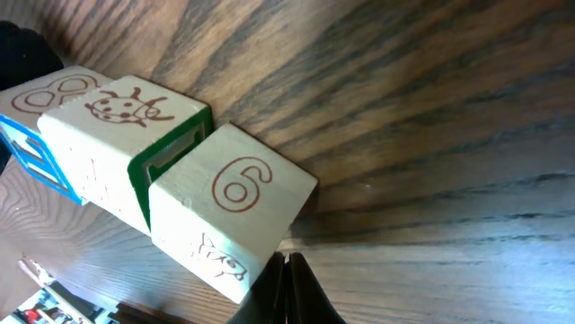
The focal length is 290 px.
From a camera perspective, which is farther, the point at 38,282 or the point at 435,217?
the point at 38,282

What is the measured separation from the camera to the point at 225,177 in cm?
7.2

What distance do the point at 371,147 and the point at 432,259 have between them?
0.038m

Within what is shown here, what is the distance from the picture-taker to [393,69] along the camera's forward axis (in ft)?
0.179

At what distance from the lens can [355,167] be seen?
0.072 metres

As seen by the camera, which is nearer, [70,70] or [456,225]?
[456,225]

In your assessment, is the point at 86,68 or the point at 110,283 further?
the point at 110,283

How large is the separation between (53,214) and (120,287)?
11.1cm

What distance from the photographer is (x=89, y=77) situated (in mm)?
97

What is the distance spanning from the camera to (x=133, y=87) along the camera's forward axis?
0.084 m

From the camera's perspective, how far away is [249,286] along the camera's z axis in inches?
2.75

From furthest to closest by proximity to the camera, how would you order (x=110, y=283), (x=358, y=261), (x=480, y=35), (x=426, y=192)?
(x=110, y=283) → (x=358, y=261) → (x=426, y=192) → (x=480, y=35)

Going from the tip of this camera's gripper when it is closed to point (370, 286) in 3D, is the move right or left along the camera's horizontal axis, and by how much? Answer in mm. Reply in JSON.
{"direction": "right", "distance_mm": 29}

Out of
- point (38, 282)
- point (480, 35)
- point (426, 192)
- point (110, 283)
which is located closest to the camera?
point (480, 35)

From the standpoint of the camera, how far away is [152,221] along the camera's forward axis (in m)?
0.076

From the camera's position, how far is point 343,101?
63 millimetres

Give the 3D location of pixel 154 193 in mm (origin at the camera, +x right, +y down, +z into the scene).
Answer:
(-30, 8, 68)

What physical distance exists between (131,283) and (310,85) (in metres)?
0.304

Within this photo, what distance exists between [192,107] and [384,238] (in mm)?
65

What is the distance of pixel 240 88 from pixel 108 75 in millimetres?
55

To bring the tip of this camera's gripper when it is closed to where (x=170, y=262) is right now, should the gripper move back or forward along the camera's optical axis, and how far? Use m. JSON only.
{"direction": "forward", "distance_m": 0.090}

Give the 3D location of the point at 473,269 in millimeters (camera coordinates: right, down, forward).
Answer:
(48, 28, 73)

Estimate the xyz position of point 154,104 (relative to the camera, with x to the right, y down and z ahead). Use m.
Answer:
(-0.035, -0.015, 0.079)

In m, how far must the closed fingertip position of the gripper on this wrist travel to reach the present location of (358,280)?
0.027

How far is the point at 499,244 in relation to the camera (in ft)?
0.215

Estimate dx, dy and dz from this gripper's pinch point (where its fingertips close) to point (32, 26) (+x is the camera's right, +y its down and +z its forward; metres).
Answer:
(-0.089, -0.082, 0.007)

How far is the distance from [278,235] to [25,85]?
0.308ft
